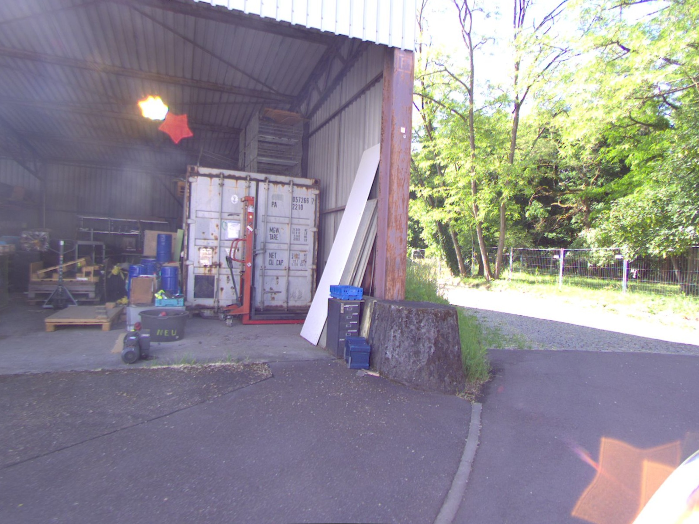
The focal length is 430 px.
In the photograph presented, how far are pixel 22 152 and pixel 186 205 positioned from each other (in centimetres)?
1038

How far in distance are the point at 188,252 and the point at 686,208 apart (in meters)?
13.3

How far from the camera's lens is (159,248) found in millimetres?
8442

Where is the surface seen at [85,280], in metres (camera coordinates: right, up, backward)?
(-5.14, -0.34, -8.32)

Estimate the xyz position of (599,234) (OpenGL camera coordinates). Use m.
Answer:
(20.36, 2.13, -35.88)

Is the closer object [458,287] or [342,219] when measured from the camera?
[342,219]

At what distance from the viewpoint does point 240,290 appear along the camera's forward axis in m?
7.68

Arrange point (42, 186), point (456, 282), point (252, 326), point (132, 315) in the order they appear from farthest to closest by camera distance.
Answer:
point (456, 282)
point (42, 186)
point (252, 326)
point (132, 315)

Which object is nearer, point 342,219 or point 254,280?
point 342,219

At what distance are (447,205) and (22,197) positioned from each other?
1903cm

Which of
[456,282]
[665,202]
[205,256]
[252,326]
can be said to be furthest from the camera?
[456,282]

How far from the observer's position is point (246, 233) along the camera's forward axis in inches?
288

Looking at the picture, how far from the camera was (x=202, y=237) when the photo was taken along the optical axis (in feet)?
25.0

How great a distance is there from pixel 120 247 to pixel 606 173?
43734mm

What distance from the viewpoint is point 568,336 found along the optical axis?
8.30 meters

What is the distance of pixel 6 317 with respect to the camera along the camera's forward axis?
6734 mm

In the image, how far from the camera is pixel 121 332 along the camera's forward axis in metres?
5.89

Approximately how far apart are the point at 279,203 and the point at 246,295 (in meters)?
1.85

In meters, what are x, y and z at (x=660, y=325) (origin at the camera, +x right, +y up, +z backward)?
(7.26, -1.44, -10.34)

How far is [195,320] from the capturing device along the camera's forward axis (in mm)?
7253

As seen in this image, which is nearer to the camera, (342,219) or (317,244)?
(342,219)

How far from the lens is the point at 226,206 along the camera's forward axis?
770cm

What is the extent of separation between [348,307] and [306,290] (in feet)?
10.2
